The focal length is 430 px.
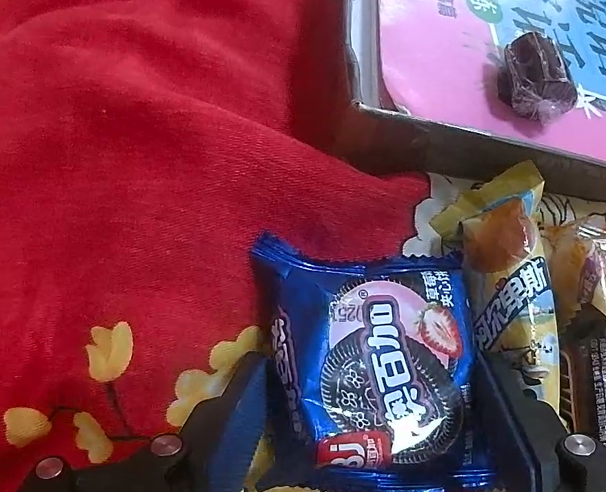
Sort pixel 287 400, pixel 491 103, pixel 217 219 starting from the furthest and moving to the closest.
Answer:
pixel 491 103 > pixel 217 219 > pixel 287 400

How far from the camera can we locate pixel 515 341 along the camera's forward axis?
0.343 feet

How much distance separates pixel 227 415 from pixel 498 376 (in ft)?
0.217

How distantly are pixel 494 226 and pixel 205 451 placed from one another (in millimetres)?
101

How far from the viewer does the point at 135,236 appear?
117 mm

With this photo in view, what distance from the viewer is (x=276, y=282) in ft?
0.376

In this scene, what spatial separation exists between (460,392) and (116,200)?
11.1 cm

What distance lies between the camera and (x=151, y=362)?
0.108 metres

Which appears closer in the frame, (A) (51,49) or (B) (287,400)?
(B) (287,400)

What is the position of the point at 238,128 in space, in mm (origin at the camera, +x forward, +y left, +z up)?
(123, 20, 35)

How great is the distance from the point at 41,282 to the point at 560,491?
14.2cm

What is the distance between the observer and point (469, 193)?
13.0cm

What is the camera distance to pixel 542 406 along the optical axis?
0.268 ft

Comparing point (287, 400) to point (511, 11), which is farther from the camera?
point (511, 11)

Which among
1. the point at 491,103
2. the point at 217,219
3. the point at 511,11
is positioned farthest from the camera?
the point at 511,11

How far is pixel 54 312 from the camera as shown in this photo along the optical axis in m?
0.111

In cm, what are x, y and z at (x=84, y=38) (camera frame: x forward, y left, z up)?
(13.6, 8.9, 7.9)

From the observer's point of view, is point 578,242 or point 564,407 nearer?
point 564,407

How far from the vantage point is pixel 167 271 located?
11.6 centimetres

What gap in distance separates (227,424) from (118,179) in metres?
0.078

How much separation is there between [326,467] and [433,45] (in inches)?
6.21

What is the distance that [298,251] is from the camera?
12.2cm

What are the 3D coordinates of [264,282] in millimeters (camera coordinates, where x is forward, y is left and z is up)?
(118, 11, -10)
